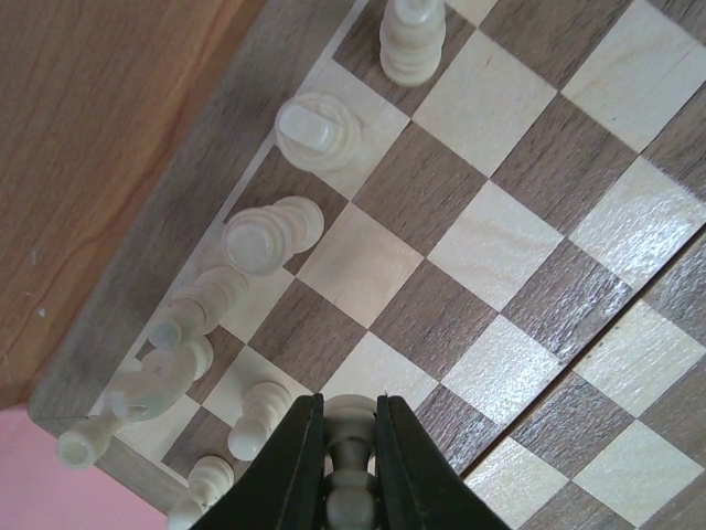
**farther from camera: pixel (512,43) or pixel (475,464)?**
pixel (475,464)

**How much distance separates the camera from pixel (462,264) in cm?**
13.6 centimeters

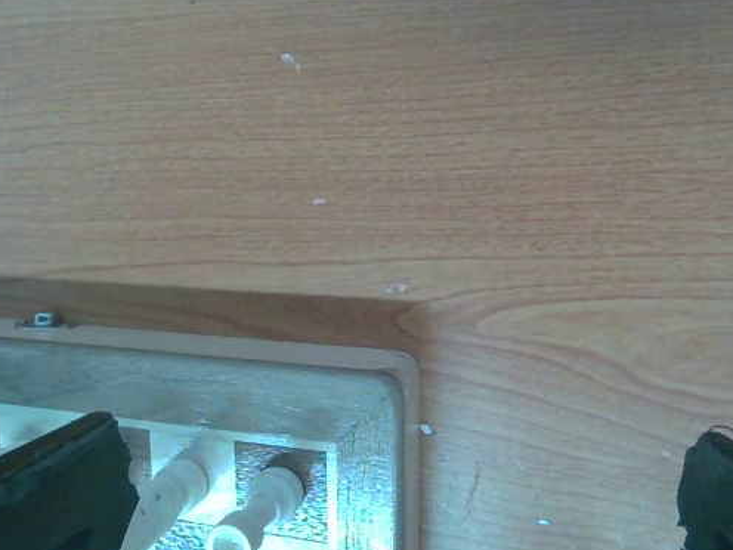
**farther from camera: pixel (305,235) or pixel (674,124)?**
pixel (305,235)

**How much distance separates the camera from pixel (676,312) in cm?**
16.5 centimeters

